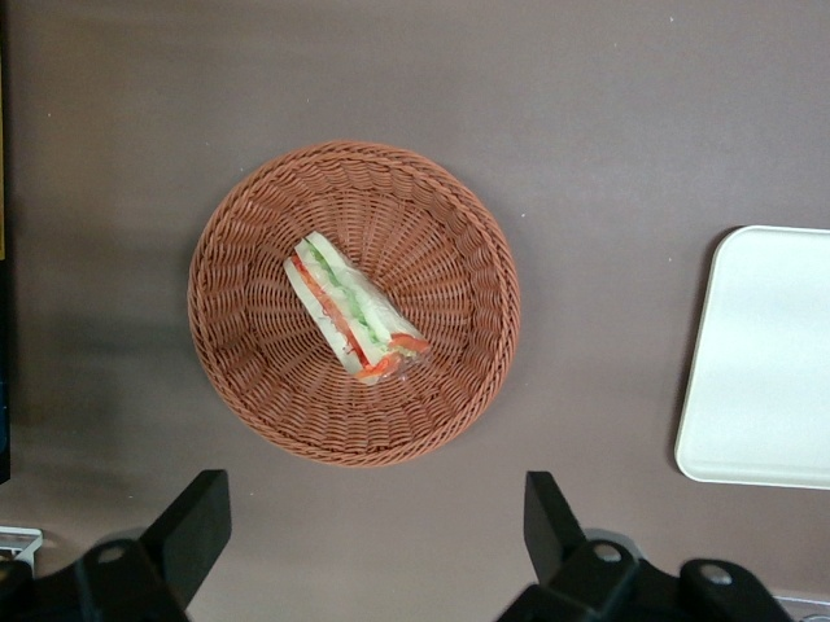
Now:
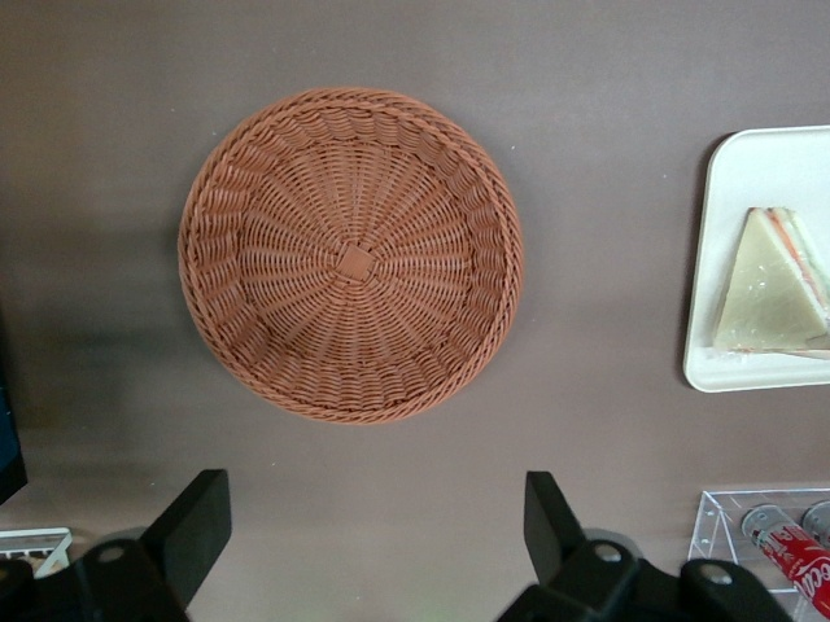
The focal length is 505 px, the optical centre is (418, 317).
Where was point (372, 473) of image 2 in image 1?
[348, 517]
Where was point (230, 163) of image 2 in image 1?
[250, 199]
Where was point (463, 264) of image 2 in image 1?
[462, 321]
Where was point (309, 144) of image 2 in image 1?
[328, 189]
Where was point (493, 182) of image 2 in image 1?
[497, 246]
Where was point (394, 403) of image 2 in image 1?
[377, 449]
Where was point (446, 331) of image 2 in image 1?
[438, 384]
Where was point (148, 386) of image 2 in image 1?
[142, 399]
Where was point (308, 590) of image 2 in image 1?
out of view
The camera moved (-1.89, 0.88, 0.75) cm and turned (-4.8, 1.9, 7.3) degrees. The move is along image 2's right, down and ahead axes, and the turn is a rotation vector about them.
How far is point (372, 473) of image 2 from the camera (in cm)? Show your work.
Match in image 1: (348, 517)
Lens distortion: small
Corrected for the turn = (348, 517) rotated by (4.8, -1.9, -7.3) degrees = (356, 478)
Parallax in x = 356 - 372 = -16 px
Pixels from centre = 356 - 418 = -62 px
Depth = (focal length × move right - pixels from centre × move ahead) / parallax = (505 × (-1.89) - (-62) × 0.75) / (-16) = (-954.45 - (-46.5)) / (-16) = -907.95 / (-16) = 56.7 cm
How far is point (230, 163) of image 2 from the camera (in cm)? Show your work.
Match in image 1: (250, 199)
Lens distortion: small
Corrected for the turn = (250, 199) rotated by (4.8, -1.9, -7.3) degrees = (210, 176)
Parallax in x = 210 - 230 = -20 px
Pixels from centre = 210 - 418 = -208 px
Depth = (focal length × move right - pixels from centre × move ahead) / parallax = (505 × (-1.89) - (-208) × 0.75) / (-20) = (-954.45 - (-156)) / (-20) = -798.45 / (-20) = 39.9 cm
